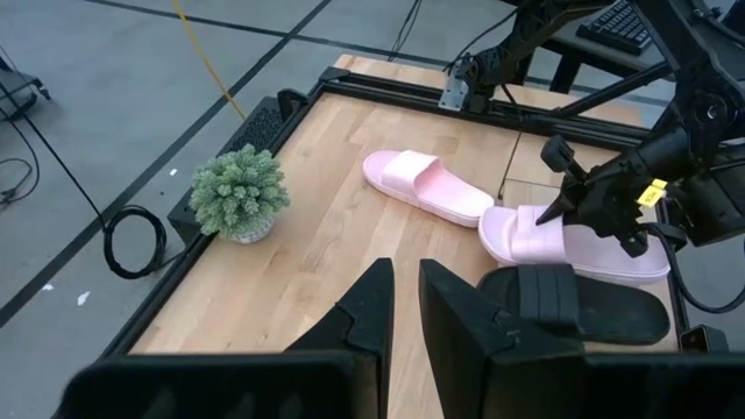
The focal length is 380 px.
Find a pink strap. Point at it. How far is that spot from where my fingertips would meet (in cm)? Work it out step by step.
Where the fingertips would meet: pixel (410, 278), depth ~ 11.0 cm
Pink strap: pixel (537, 239), depth ~ 53.3 cm
Forward = object depth - fingertip depth = 53.3 - 11.0 = 42.3 cm
Right of the fingertips ~ 21.9 cm
Down from the fingertips ~ 1.8 cm
Total distance = sqrt(forward**2 + right**2 + down**2) = sqrt(42.3**2 + 21.9**2 + 1.8**2) = 47.7 cm
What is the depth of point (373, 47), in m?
2.802
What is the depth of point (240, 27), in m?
2.977
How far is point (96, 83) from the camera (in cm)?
247.3
